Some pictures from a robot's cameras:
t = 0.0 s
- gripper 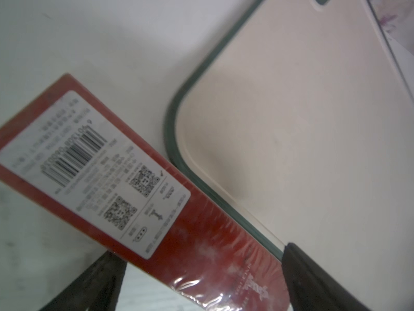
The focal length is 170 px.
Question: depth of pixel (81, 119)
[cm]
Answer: 6.3

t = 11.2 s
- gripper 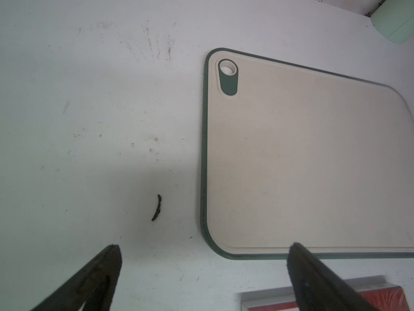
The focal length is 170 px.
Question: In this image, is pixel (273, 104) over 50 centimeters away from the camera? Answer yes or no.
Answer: No.

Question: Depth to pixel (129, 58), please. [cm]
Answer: 24.3

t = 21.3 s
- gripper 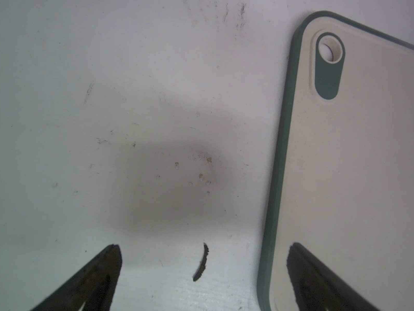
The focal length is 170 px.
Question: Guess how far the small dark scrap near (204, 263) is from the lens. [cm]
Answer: 13.6

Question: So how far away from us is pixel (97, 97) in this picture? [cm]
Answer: 13.6

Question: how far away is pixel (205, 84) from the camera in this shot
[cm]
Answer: 15.1

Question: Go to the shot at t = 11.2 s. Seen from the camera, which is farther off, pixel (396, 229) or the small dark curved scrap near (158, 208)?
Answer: pixel (396, 229)

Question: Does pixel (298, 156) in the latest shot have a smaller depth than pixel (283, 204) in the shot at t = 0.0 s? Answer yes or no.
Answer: No.

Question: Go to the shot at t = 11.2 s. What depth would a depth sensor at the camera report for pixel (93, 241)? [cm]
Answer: 16.5

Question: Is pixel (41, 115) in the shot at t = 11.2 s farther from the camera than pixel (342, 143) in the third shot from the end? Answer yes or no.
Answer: Yes.

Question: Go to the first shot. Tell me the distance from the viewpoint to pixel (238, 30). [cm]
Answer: 11.8

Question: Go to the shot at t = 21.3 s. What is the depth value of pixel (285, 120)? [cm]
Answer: 15.8

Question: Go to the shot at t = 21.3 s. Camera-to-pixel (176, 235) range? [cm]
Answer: 13.5

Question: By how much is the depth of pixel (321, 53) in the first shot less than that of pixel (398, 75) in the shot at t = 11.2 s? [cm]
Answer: 22.5

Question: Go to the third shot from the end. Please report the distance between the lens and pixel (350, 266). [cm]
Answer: 16.6

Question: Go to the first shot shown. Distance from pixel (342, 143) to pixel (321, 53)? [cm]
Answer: 7.9

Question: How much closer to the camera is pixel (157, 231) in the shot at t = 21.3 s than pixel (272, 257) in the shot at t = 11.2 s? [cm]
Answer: 6.0

